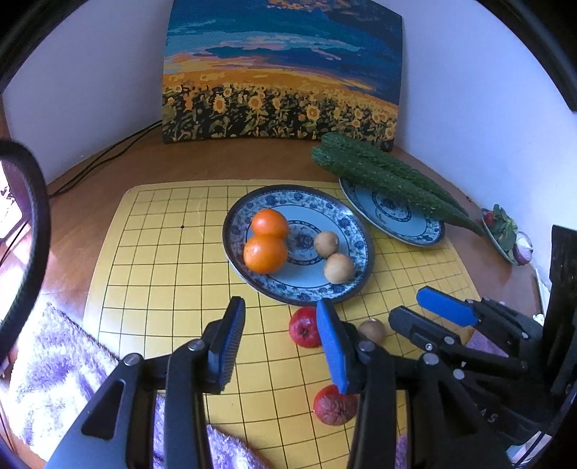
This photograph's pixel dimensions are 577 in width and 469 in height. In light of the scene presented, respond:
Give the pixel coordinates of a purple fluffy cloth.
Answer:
[61, 368]

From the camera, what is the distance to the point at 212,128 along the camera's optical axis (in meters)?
0.334

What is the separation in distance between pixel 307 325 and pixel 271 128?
348mm

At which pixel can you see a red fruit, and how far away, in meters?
[303, 327], 0.140 meters

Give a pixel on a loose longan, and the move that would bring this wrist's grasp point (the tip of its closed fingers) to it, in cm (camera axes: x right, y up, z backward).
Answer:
(373,330), offset (7.3, -3.0, -2.0)

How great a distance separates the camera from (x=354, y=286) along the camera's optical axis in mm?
182

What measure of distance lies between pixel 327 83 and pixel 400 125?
25.6 centimetres

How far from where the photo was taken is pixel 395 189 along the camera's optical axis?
0.813ft

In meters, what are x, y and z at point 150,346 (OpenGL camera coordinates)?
(-0.098, -0.076, -0.135)

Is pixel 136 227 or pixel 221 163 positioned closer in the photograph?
pixel 136 227

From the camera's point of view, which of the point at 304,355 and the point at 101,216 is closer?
the point at 304,355

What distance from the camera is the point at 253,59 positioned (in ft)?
0.915

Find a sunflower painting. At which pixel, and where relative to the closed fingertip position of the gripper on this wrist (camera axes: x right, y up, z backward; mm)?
(281,72), offset (5, 341, -173)

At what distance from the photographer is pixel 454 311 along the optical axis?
12.8cm

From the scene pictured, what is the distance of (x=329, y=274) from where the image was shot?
0.182m

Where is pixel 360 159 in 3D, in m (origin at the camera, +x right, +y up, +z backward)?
(0.103, 0.110, -0.253)

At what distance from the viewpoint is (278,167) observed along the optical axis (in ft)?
1.015

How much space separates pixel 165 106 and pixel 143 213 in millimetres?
219

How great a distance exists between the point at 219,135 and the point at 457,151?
553 millimetres

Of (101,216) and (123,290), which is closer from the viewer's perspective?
(123,290)

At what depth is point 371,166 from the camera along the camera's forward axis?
250 millimetres

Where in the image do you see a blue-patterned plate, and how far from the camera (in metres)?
(346, 224), 0.238 metres
